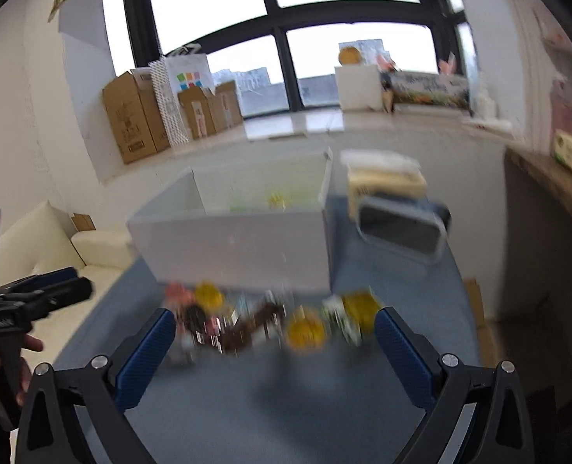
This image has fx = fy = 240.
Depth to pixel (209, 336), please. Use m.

0.223 m

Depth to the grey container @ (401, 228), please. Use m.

0.298 m

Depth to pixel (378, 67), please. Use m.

0.644 m

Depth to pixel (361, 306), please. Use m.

0.231 m

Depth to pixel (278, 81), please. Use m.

0.941 m

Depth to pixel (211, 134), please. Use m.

0.838 m

